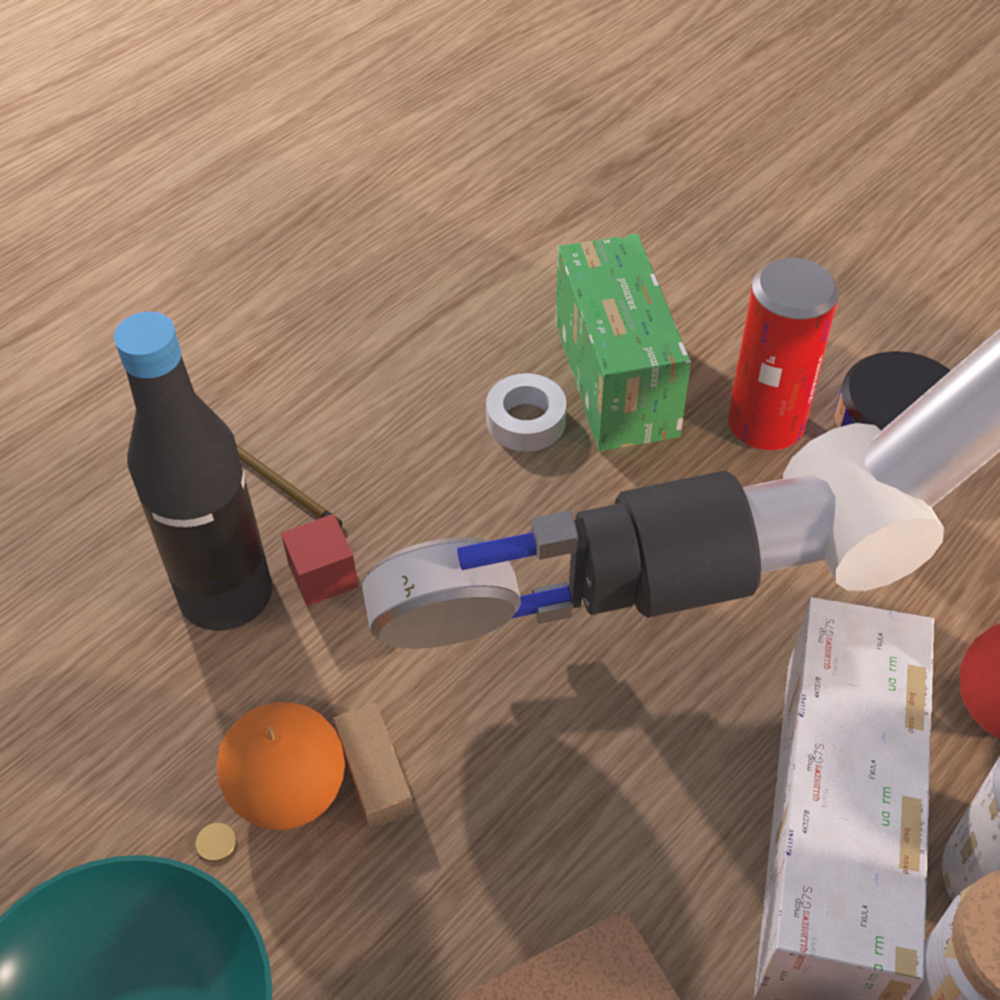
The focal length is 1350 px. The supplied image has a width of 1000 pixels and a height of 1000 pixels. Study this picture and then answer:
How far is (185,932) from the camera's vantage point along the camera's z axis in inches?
27.90

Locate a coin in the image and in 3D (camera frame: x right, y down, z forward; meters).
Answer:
(215, 842), at (-0.158, 0.191, 0.749)

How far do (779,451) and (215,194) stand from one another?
50.2cm

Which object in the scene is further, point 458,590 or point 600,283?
point 600,283

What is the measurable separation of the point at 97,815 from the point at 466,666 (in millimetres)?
228

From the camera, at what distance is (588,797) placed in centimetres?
76.5

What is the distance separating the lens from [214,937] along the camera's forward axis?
0.70 m

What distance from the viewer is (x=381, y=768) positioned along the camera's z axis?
2.473 ft

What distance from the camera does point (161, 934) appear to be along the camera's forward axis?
0.71 metres

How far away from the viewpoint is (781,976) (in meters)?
0.66

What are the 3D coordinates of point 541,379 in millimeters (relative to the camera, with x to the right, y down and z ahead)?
(29, -84, 936)

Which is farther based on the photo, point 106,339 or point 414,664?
point 106,339

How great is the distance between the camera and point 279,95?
1.17 meters

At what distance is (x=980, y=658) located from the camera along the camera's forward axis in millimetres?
757

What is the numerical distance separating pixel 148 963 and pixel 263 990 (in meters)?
0.08

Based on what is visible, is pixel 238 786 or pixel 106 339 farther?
pixel 106 339

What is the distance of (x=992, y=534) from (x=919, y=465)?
176 mm

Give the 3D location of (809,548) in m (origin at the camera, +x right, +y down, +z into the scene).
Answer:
(0.172, 0.027, 0.746)

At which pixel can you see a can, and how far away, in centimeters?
(437,596), 71.0 centimeters
